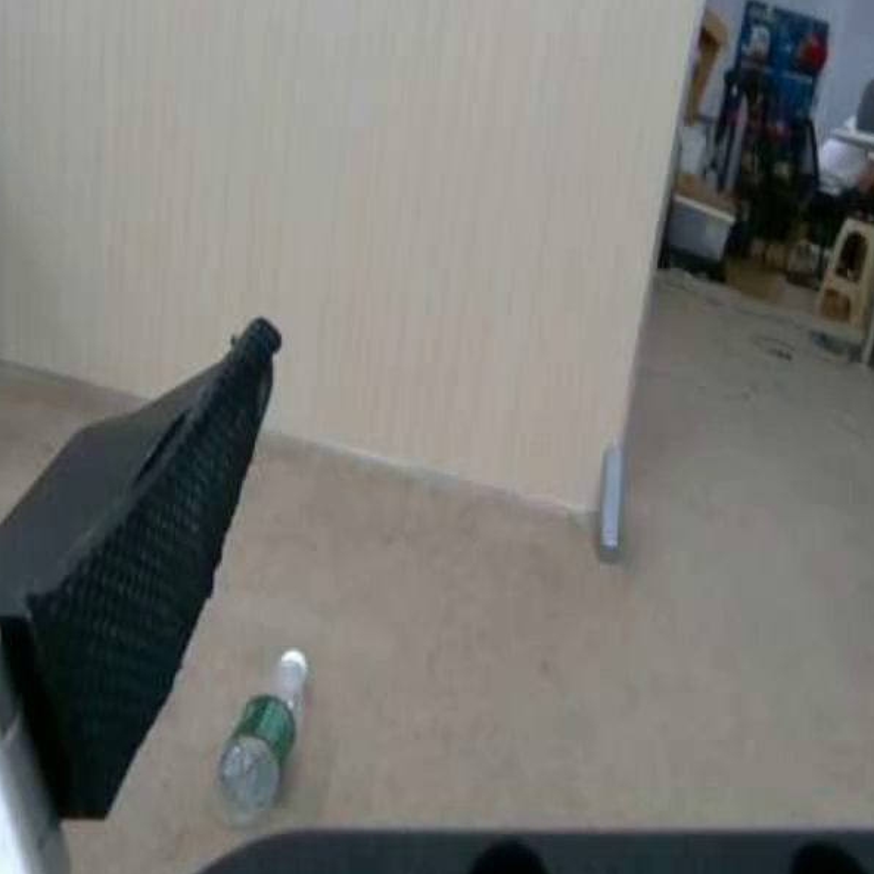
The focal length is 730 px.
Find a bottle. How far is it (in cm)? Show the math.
Position in the image: (266, 733)
Opposite edges: (236, 726), (293, 747)
Apparent size = sqrt((293 - 236)^2 + (747 - 726)^2) = 61 px
Actual size: about 5.7 cm
Distance from the camera = focal length * actual size / apparent size = 730 * 5.7 / 61 = 68.2 cm
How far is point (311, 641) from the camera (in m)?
0.890
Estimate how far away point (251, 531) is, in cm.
105.1
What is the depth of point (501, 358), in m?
1.287
